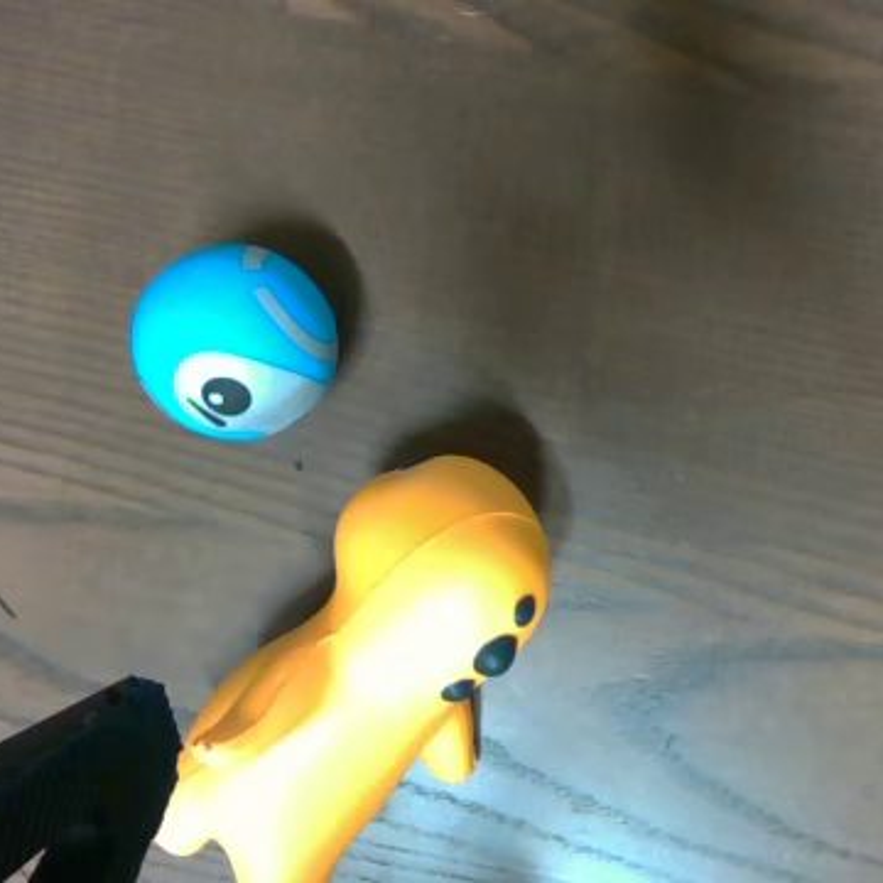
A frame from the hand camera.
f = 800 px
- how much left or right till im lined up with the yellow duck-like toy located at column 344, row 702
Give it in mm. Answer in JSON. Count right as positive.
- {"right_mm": -51}
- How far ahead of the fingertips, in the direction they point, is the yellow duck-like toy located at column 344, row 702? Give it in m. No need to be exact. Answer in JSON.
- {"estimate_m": 0.09}
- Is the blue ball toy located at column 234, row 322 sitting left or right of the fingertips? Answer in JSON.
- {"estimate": "left"}
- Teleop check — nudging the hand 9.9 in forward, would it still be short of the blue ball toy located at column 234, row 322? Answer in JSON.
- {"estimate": false}
